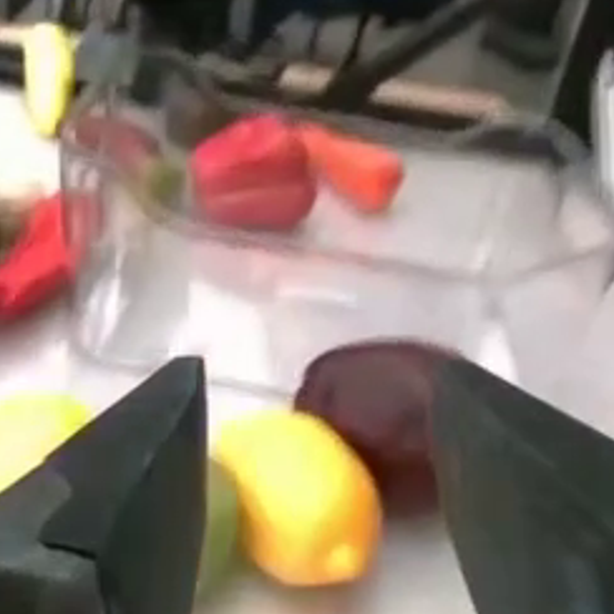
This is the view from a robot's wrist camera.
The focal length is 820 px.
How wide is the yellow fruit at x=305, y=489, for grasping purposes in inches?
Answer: 1.8 inches or so.
